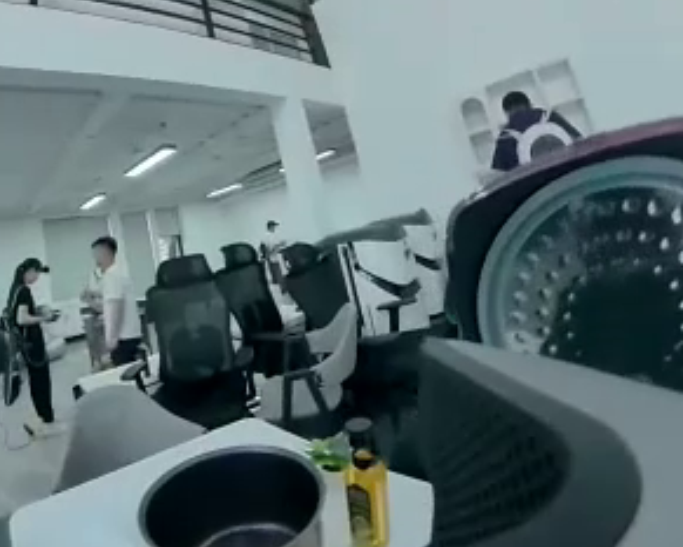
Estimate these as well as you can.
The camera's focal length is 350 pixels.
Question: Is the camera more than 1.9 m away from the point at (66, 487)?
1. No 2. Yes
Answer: 1

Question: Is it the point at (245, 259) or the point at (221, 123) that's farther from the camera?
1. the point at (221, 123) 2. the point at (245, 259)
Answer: 1

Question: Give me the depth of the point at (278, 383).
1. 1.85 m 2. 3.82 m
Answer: 1

